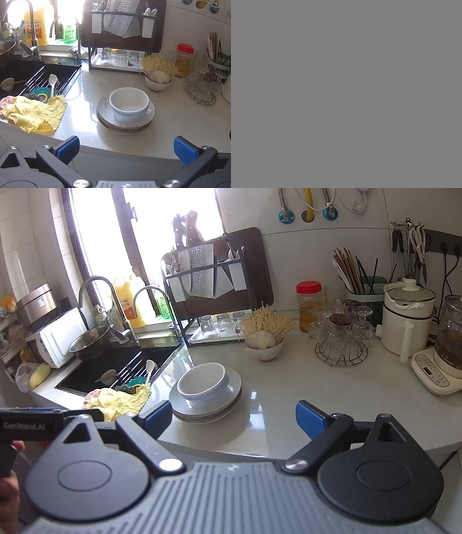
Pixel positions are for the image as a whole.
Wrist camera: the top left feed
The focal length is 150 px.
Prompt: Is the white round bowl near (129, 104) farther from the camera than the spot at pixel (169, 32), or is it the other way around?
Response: spot at pixel (169, 32)

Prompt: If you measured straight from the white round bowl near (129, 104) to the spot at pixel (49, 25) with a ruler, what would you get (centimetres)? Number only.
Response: 76.0

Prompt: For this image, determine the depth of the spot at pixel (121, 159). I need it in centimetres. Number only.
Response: 44.4

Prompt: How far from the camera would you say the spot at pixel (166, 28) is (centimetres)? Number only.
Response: 74.5

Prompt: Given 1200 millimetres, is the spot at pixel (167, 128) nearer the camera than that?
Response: Yes

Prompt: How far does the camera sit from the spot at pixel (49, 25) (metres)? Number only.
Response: 0.870

